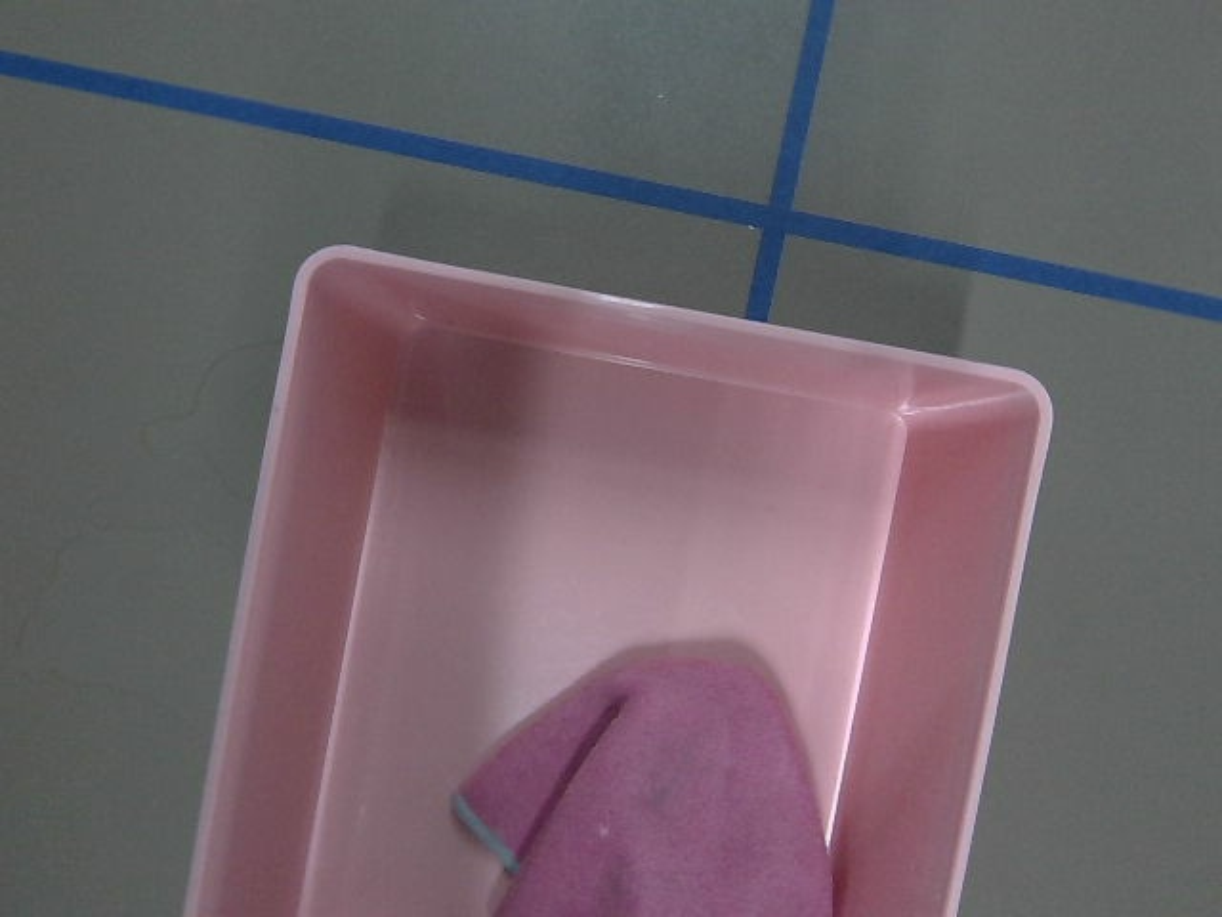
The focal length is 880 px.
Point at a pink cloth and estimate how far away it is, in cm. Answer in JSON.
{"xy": [669, 803], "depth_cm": 35.9}
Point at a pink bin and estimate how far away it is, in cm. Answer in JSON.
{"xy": [327, 572], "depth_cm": 34.1}
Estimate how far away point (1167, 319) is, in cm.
38.1
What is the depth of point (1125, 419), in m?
0.382
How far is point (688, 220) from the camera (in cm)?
37.9
